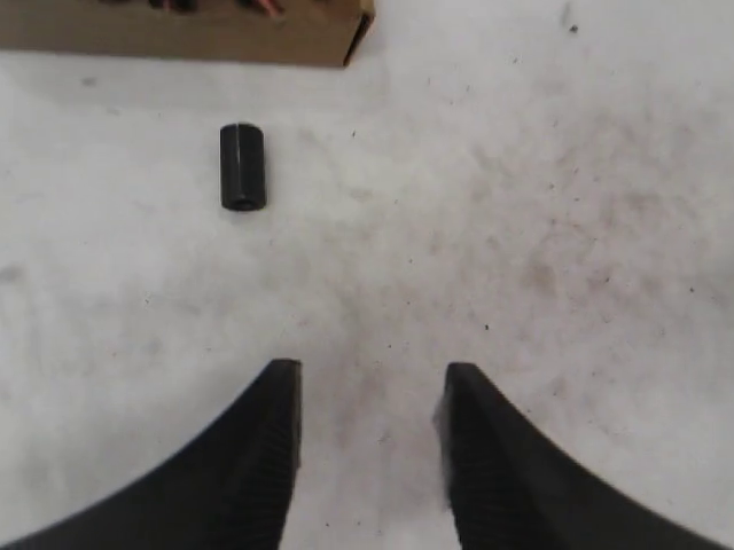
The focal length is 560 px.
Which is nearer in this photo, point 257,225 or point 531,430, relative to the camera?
point 531,430

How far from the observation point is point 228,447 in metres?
0.081

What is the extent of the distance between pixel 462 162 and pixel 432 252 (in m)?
0.048

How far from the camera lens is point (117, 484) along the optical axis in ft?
0.634

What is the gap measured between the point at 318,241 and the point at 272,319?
3.8cm

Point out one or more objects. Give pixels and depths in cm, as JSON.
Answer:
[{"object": "loose sleeve", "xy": [241, 167], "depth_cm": 22.1}]

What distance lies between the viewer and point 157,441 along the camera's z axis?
0.200 metres

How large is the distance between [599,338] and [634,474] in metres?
0.059

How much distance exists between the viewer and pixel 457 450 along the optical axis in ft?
0.352

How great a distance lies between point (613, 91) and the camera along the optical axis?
301 millimetres

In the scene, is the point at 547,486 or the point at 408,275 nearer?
the point at 547,486

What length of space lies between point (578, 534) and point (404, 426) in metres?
0.167

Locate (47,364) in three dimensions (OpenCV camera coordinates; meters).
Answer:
(-0.110, 0.039, 0.197)

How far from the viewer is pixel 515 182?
269 millimetres

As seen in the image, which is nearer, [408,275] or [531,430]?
[531,430]

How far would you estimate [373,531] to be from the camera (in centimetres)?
21.1

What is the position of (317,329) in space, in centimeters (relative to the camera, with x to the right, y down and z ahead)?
(-2.0, 3.1, 22.5)

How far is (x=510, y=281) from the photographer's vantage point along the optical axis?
0.835 feet
